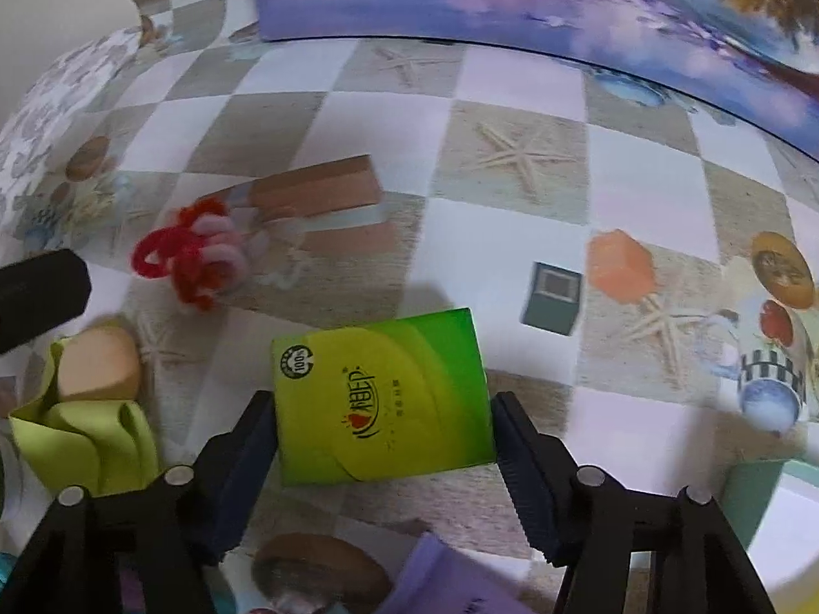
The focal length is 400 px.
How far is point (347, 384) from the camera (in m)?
0.109
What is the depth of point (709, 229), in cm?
13.0
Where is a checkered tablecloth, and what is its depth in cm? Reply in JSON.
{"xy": [516, 238], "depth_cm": 14.3}
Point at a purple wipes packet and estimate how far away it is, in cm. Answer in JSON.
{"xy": [438, 613], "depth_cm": 8.4}
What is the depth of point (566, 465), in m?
0.077
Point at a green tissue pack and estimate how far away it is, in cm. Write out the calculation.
Pixel: (384, 396)
Endpoints: (276, 415), (486, 385)
Span in the image = sqrt((486 - 276)^2 + (415 - 385)^2) = 212 px
True span: about 6.0 cm
Distance = focal length * true span / span in the image = 400 * 6.0 / 212 = 11.3 cm
